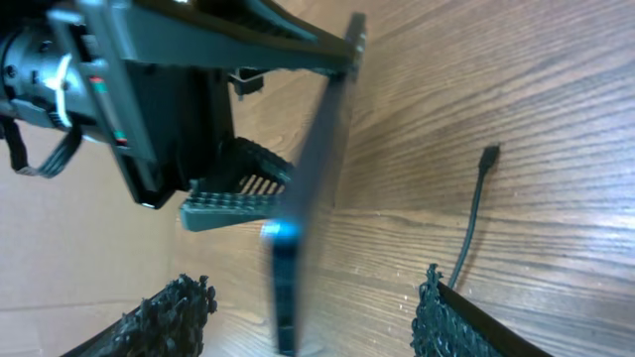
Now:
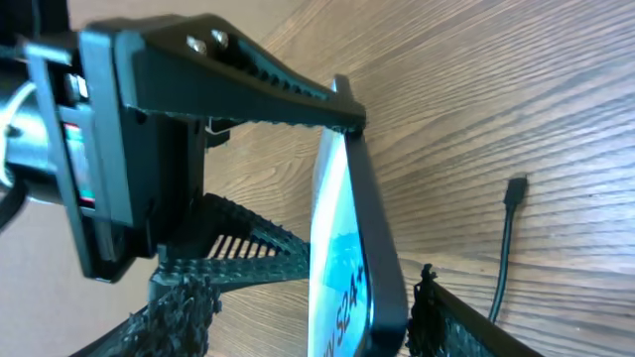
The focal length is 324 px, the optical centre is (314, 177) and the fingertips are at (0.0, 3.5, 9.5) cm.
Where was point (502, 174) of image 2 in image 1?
[480, 143]
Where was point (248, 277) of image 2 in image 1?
[260, 211]
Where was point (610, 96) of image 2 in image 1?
[572, 78]
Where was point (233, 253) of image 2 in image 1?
[254, 190]
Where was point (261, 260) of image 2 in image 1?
[275, 196]
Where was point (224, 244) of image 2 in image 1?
[248, 182]
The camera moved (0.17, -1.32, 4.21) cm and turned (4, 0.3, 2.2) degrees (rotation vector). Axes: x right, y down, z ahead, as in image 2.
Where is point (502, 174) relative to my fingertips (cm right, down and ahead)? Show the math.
Match in image 1: (480, 143)
Lens distortion: small
With the camera's turn undone = (480, 143) rotated by (-4, -0.3, -2.2) degrees = (476, 160)
Parallax in x = 476 - 502 = -26 px
Pixels from centre = 476 - 314 = 162 px
Depth = (focal length · move right - pixels from centre · move ahead) / parallax = (324 · 0.17 - 162 · 4.21) / (-26) = (55.08 - 682.02) / (-26) = -626.94 / (-26) = 24.1 cm
Right of the camera = (x - centre x) · depth / focal length = (502 - 314) · 24.1 / 324 = 14.0 cm
Down from the camera = (y - centre y) · depth / focal length = (174 - 177) · 24.1 / 324 = -0.2 cm
From the fingertips = (right, down, depth) - fingertips = (14.0, -0.2, 24.1) - (0.0, 3.5, 9.5) = (14.0, -3.7, 14.6) cm
If I closed now, would that point be between the fingertips? no
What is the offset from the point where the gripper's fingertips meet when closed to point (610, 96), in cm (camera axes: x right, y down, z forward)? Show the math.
Match in image 1: (572, 78)
Lens distortion: small
With the camera's turn undone = (572, 78) rotated by (-4, -0.3, -2.2) degrees = (561, 93)
Parallax in x = 561 - 610 = -49 px
Pixels from centre = 561 - 314 = 247 px
Depth = (focal length · move right - pixels from centre · move ahead) / parallax = (324 · 0.17 - 247 · 4.21) / (-49) = (55.08 - 1039.87) / (-49) = -984.79 / (-49) = 20.1 cm
Right of the camera ≈ 18.6 cm
Down from the camera ≈ -5.1 cm
From the fingertips = (right, down, depth) - fingertips = (18.6, -5.1, 20.1) - (0.0, 3.5, 9.5) = (18.6, -8.6, 10.6) cm
If I closed now, would that point be between the fingertips? no
